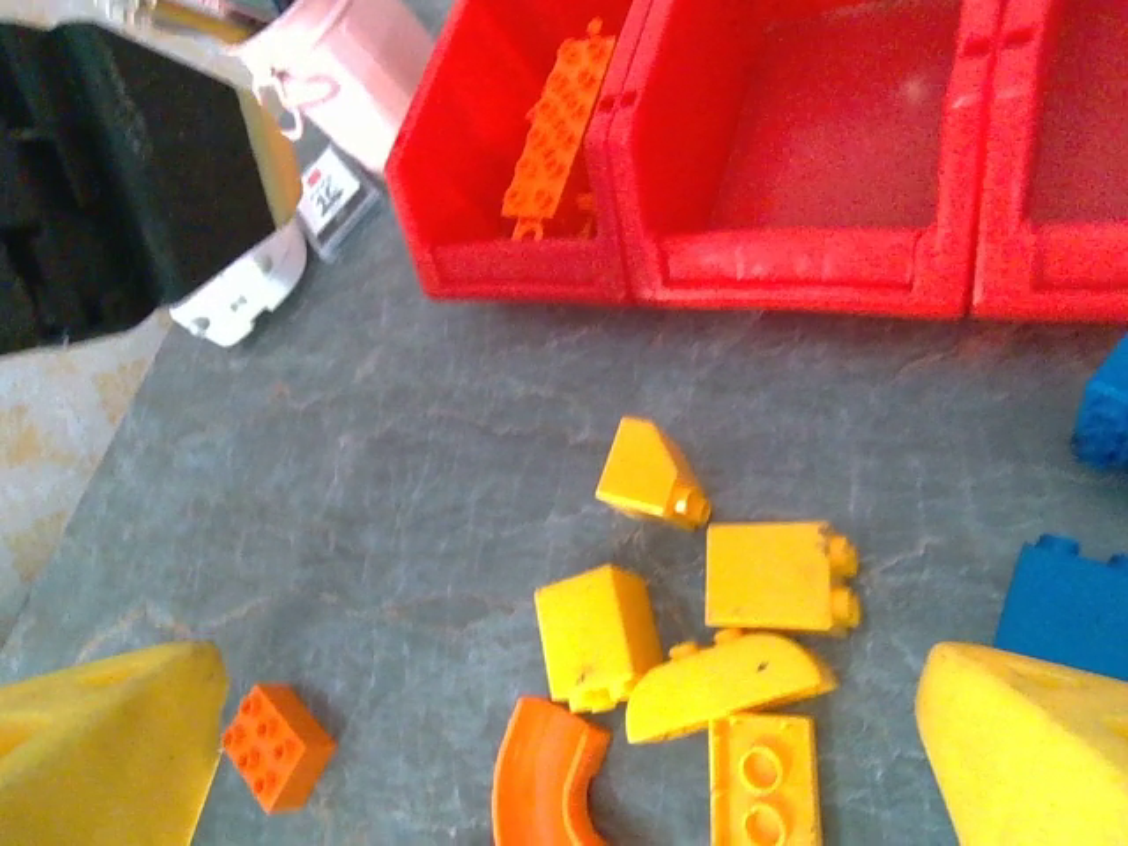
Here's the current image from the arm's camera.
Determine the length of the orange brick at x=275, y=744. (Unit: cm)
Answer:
Approx. 5.4cm.
